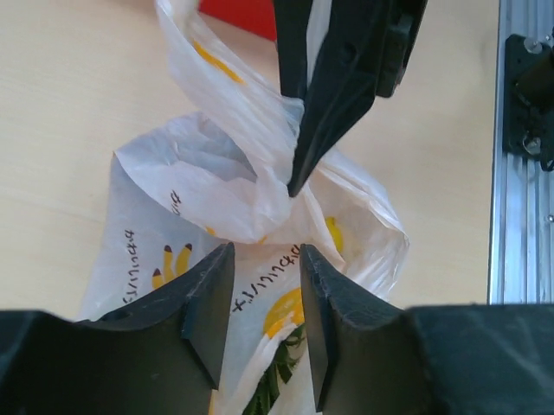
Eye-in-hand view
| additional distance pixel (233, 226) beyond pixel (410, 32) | 6 cm |
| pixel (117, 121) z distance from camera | 37 cm |
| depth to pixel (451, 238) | 40 cm |
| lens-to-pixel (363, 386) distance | 5 cm |
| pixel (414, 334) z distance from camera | 3 cm |
